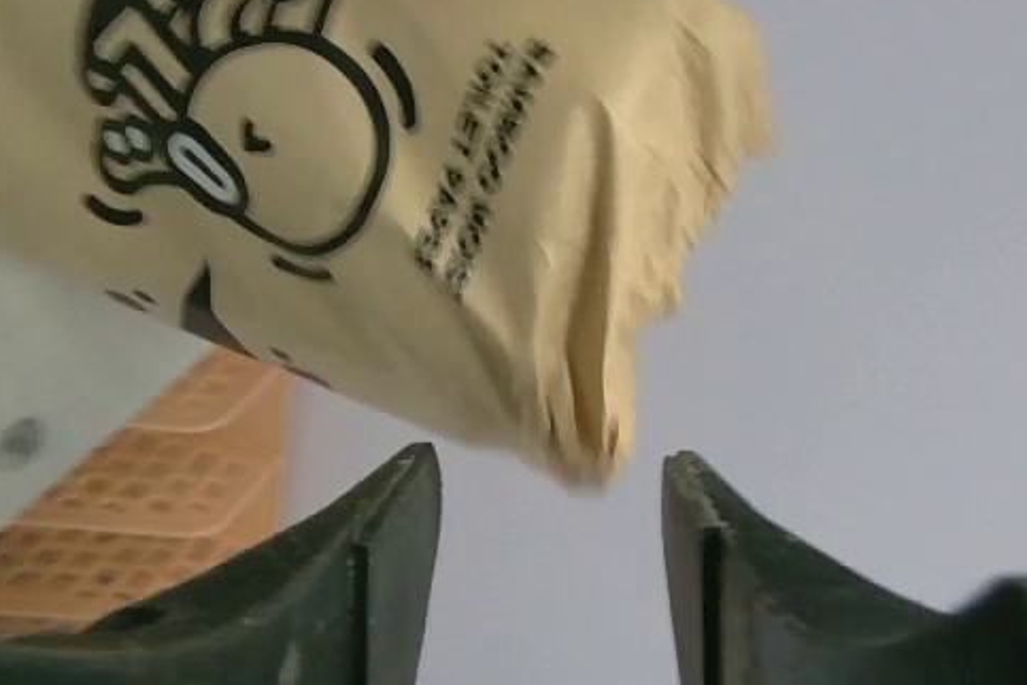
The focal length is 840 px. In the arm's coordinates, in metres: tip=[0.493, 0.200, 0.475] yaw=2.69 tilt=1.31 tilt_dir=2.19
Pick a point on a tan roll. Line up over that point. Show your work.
Tan roll: pixel (356, 128)
Spot straight below the gripper: (294, 365)
Error right in the picture ~ 0.034 m
Error up in the picture ~ 0.033 m
Picture right, in the arm's axes = (cos(yaw), sin(yaw)) = (cos(2.69), sin(2.69)) = (-0.900, 0.436)
Picture up, in the arm's axes = (-sin(yaw), cos(yaw)) = (-0.436, -0.900)
Move = error right * picture right + error up * picture up = 0.034 * (-0.900, 0.436) + 0.033 * (-0.436, -0.900) = (-0.045, -0.015) m
Goal = tip + move = (0.493, 0.200) + (-0.045, -0.015) = (0.448, 0.185) m
Distance to move = sqrt((-0.045)**2 + (-0.015)**2) = 0.047 m
Lined up to begin with (within 0.02 m)? 0.047 >= 0.02, so no
